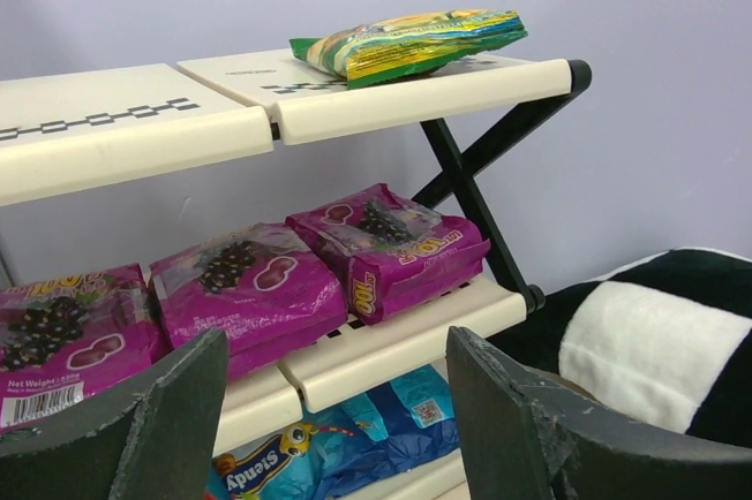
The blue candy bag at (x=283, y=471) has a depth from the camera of 502 mm.
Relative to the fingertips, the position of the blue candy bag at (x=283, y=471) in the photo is lower.
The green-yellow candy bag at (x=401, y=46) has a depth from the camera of 303 mm.
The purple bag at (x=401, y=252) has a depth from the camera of 430 mm.
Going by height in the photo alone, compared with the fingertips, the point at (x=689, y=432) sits lower.
